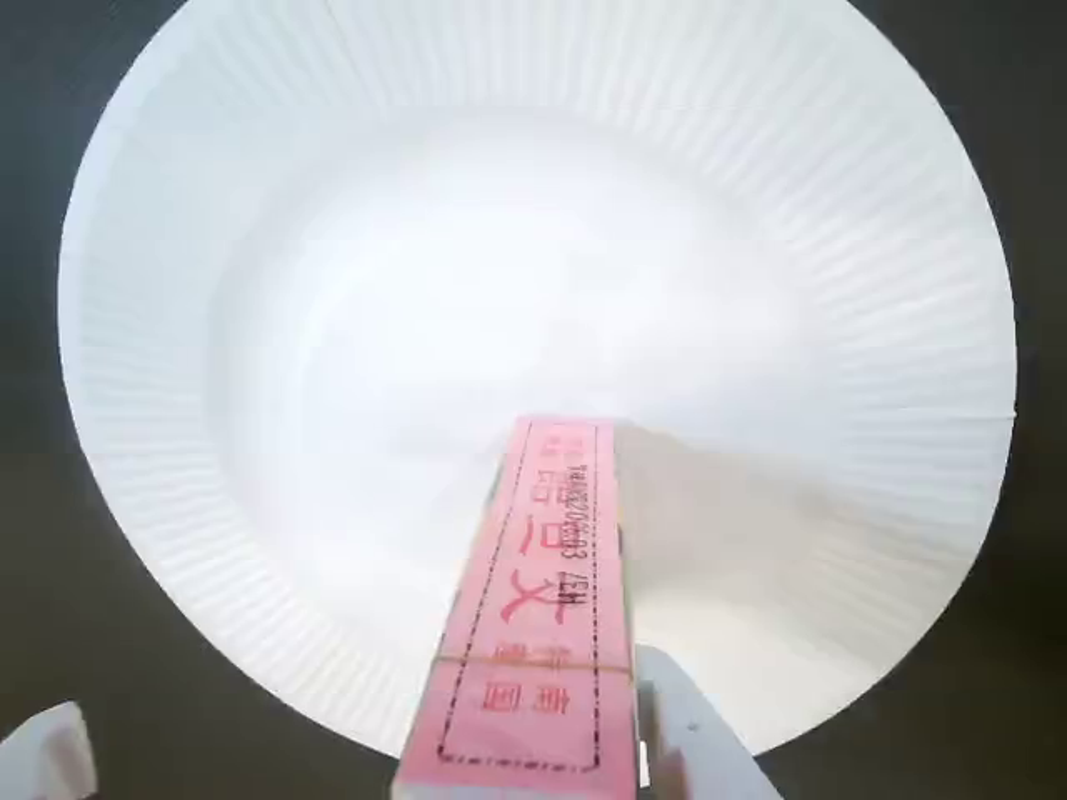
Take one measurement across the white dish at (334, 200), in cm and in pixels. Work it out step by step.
True span ≈ 18.1 cm
Edges: (70, 400), (1012, 400)
Span in the image = 1012 - 70 = 942 px
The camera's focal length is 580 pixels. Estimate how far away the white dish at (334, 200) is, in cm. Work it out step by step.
Distance from the camera = focal length * true span / span in the image = 580 * 18.1 / 942 = 11.1 cm
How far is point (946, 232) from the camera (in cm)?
9.4
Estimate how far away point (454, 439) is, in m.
0.122
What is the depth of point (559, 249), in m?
0.107
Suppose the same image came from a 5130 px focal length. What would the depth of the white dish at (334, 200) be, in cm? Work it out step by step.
Distance from the camera = focal length * true span / span in the image = 5130 * 18.1 / 942 = 98.6 cm
